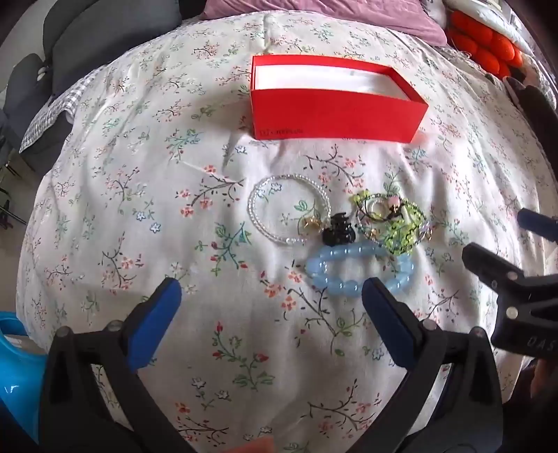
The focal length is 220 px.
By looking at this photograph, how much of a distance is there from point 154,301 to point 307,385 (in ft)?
0.352

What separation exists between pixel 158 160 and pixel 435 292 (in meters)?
0.286

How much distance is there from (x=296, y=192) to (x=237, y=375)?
0.475ft

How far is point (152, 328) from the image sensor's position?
2.83 inches

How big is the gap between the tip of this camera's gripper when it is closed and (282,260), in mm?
23

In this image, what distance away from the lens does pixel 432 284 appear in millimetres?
132

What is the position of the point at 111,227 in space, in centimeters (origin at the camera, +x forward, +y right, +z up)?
(16.5, -15.1, -0.8)

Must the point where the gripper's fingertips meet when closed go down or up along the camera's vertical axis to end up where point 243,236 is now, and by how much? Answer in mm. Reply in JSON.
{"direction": "up", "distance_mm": 22}

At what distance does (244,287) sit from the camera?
141mm

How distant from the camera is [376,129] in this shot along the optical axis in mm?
185

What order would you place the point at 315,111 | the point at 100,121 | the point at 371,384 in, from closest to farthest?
the point at 371,384, the point at 315,111, the point at 100,121

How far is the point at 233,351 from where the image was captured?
119 mm

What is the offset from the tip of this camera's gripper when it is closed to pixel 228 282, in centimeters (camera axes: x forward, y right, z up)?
(1.2, -2.9, -0.9)

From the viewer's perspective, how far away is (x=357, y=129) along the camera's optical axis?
18.7 centimetres

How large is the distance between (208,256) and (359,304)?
0.114 meters

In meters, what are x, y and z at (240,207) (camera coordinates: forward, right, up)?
(0.168, -0.023, 0.009)

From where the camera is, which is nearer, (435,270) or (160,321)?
(160,321)

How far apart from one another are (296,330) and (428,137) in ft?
0.841

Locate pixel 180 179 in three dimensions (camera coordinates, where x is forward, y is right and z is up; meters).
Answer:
(0.181, -0.081, 0.036)

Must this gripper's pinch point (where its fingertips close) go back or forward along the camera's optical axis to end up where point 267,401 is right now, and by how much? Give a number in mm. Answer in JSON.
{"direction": "back", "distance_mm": 28}

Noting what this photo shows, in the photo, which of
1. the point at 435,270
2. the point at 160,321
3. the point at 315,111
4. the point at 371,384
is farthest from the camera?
the point at 315,111

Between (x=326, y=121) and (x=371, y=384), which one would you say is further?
(x=326, y=121)

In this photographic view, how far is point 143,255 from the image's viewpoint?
15.2 centimetres

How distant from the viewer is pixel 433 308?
0.400 ft

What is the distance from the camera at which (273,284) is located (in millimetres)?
142

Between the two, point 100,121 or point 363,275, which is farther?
point 100,121

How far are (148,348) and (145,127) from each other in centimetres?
26.4
